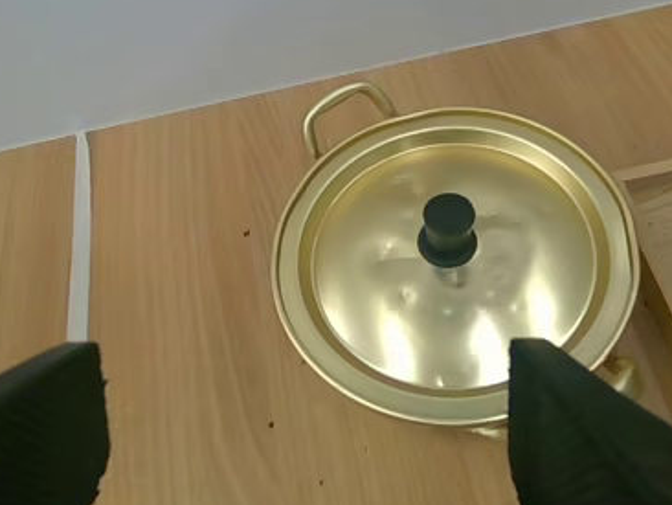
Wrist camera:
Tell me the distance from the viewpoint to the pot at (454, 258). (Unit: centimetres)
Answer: That's 32.5 centimetres.
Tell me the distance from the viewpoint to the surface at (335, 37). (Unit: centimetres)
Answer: That's 47.8 centimetres.
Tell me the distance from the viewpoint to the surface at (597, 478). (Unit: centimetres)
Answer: That's 8.0 centimetres.
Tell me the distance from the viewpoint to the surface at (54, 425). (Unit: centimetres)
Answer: That's 10.6 centimetres.
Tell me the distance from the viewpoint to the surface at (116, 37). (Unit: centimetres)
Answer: That's 45.0 centimetres.
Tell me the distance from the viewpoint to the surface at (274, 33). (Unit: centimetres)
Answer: That's 46.7 centimetres.
